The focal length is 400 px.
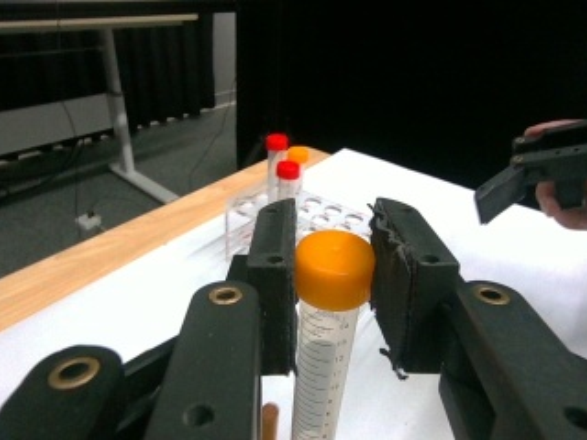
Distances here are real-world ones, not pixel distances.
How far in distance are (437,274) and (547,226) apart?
1.876 ft

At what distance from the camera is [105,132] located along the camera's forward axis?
2221mm

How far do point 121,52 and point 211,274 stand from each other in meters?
2.091

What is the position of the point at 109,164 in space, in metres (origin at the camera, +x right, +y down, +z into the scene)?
(-0.912, -0.277, 1.974)

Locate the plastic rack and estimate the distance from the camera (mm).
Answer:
(312,213), 397 mm

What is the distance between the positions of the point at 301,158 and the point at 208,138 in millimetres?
2108

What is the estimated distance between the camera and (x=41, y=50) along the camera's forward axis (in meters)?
1.680

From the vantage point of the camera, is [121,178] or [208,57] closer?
[121,178]

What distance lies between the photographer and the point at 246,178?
0.647 meters

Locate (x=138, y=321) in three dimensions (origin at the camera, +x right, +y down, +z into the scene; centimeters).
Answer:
(-13.8, 9.1, 35.4)

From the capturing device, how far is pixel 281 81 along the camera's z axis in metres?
1.431

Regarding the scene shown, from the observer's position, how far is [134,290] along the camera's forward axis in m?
0.386

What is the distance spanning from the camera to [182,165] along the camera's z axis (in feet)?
6.772

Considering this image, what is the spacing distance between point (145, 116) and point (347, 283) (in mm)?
2548

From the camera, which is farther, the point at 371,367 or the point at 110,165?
the point at 110,165

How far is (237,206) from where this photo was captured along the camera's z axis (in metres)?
0.398

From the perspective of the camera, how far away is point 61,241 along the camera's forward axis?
4.805ft

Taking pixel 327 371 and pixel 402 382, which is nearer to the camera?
pixel 327 371
